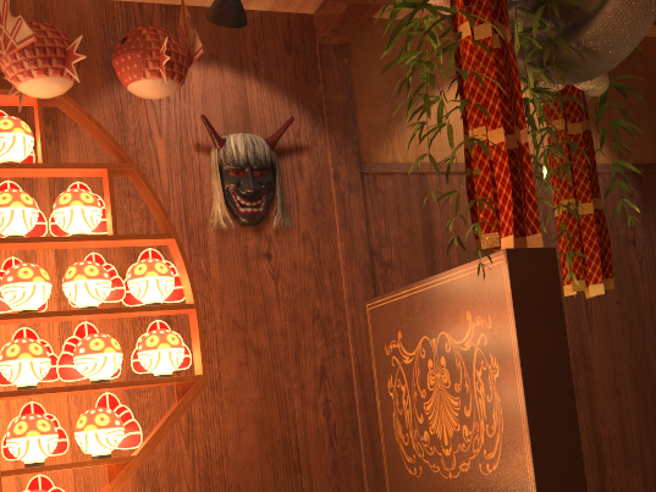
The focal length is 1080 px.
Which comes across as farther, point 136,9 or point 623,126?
point 136,9

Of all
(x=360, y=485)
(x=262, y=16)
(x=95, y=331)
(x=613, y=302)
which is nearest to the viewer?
(x=95, y=331)

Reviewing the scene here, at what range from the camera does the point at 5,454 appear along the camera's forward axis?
10.6 feet

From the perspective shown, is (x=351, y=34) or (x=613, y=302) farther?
(x=613, y=302)

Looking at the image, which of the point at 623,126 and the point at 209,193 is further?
the point at 209,193

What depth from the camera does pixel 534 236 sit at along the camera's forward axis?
279cm

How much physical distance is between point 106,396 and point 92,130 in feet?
2.67

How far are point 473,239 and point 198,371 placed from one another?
1.53 metres

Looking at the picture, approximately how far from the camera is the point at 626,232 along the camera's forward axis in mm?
4730

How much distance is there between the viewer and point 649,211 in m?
4.80

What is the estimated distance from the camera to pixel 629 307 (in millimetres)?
4658

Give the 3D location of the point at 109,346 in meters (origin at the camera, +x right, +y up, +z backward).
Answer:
(-0.64, -0.30, -3.26)

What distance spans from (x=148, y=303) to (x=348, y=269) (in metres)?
1.07

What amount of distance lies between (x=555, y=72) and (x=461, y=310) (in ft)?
2.26

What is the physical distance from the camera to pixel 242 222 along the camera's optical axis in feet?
13.5

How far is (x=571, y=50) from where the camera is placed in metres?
2.65

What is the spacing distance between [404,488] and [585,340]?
173cm

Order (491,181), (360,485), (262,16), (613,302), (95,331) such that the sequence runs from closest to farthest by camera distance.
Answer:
(491,181)
(95,331)
(360,485)
(262,16)
(613,302)

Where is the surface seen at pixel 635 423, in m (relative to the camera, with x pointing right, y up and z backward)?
(1.34, -0.77, -4.55)

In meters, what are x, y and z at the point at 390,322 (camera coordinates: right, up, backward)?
(0.18, -0.23, -3.16)

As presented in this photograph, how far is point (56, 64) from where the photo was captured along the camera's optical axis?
10.2 ft

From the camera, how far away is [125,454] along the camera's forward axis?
3827 mm

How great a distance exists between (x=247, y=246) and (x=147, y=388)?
0.65 metres
